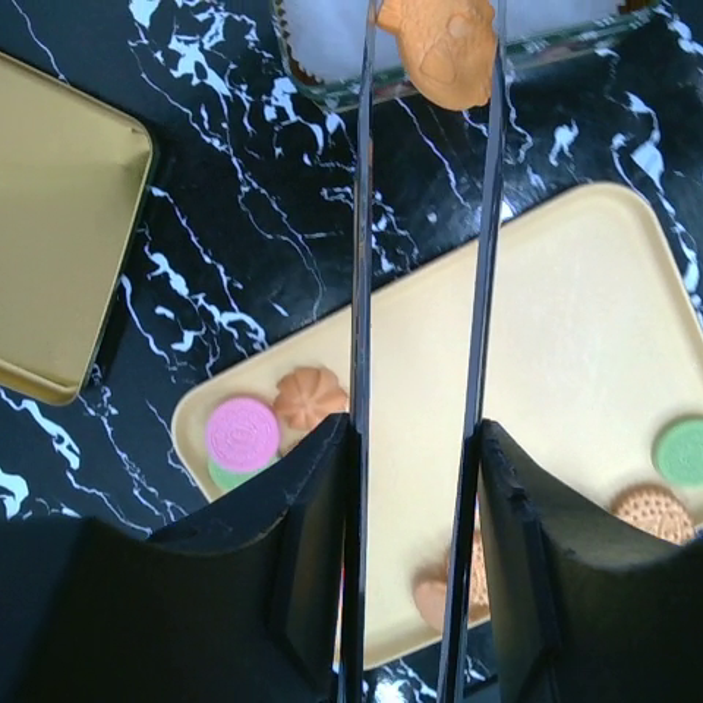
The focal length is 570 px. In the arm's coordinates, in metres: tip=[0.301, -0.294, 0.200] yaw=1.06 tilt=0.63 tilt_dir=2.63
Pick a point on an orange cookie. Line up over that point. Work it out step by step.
Orange cookie: pixel (651, 508)
Going straight down, the gripper lands at: (420, 315)
Gap right in the picture ~ 0.142 m
Gap up in the picture ~ -0.114 m
Picture right, in the arm's axes = (cos(yaw), sin(yaw)) = (cos(1.06), sin(1.06)) = (0.489, 0.872)
Picture up, in the arm's axes = (-sin(yaw), cos(yaw)) = (-0.872, 0.489)
Move = gap right * picture right + gap up * picture up = 0.142 * (0.489, 0.872) + (-0.114) * (-0.872, 0.489) = (0.169, 0.068) m
New position = tip + move = (0.301, -0.294) + (0.169, 0.068) = (0.470, -0.226) m
Distance to move = sqrt(0.169**2 + 0.068**2) = 0.182 m
Already lined up (within 0.02 m)? 0.182 >= 0.02, so no
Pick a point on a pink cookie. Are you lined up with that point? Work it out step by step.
Pink cookie: pixel (243, 438)
Going straight down, the gripper lands at: (420, 315)
Gap right in the picture ~ -0.103 m
Gap up in the picture ~ -0.072 m
Picture right, in the arm's axes = (cos(yaw), sin(yaw)) = (cos(1.06), sin(1.06)) = (0.489, 0.872)
Picture up, in the arm's axes = (-sin(yaw), cos(yaw)) = (-0.872, 0.489)
Move = gap right * picture right + gap up * picture up = -0.103 * (0.489, 0.872) + (-0.072) * (-0.872, 0.489) = (0.012, -0.125) m
New position = tip + move = (0.301, -0.294) + (0.012, -0.125) = (0.313, -0.419) m
Distance to move = sqrt(0.012**2 + (-0.125)**2) = 0.126 m
Lined up (within 0.02 m)? 0.126 >= 0.02, so no
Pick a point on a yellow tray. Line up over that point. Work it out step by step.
Yellow tray: pixel (51, 164)
Going straight down, the gripper lands at: (420, 315)
Gap right in the picture ~ -0.204 m
Gap up in the picture ~ 0.083 m
Picture right, in the arm's axes = (cos(yaw), sin(yaw)) = (cos(1.06), sin(1.06)) = (0.489, 0.872)
Picture up, in the arm's axes = (-sin(yaw), cos(yaw)) = (-0.872, 0.489)
Move = gap right * picture right + gap up * picture up = -0.204 * (0.489, 0.872) + 0.083 * (-0.872, 0.489) = (-0.172, -0.137) m
New position = tip + move = (0.301, -0.294) + (-0.172, -0.137) = (0.129, -0.431) m
Distance to move = sqrt((-0.172)**2 + (-0.137)**2) = 0.220 m
Already lined up (within 0.02 m)? 0.220 >= 0.02, so no
